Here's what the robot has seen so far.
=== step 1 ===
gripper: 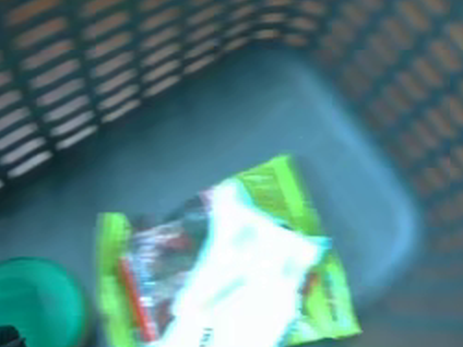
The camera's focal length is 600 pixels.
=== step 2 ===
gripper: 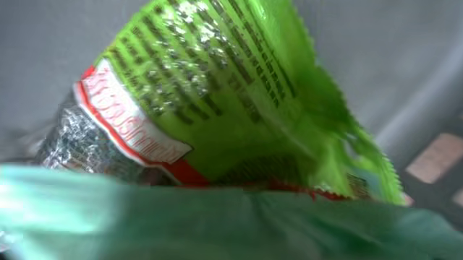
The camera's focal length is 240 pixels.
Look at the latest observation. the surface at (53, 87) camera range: 0.103 m
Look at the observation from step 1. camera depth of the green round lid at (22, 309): 0.358 m
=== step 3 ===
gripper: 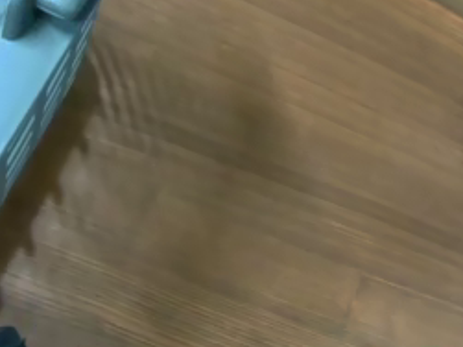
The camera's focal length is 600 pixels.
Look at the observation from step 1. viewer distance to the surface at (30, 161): 0.433 m
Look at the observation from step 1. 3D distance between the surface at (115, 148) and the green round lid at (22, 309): 0.156 m
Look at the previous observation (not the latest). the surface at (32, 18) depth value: 0.092 m
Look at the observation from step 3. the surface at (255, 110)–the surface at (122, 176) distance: 0.113 m
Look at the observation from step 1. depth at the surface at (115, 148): 0.479 m
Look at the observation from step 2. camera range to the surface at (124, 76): 0.073 m
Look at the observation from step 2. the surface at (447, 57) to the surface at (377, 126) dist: 0.046 m
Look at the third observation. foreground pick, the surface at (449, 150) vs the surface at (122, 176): The surface at (122, 176)
